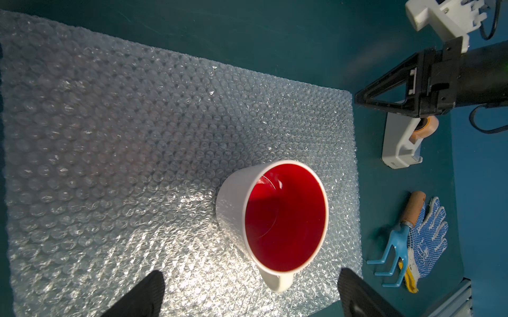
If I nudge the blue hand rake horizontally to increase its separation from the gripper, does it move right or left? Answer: right
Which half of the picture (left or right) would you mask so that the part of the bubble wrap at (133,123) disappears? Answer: left
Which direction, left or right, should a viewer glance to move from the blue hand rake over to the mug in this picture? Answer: left
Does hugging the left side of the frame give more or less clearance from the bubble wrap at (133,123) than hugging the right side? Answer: less
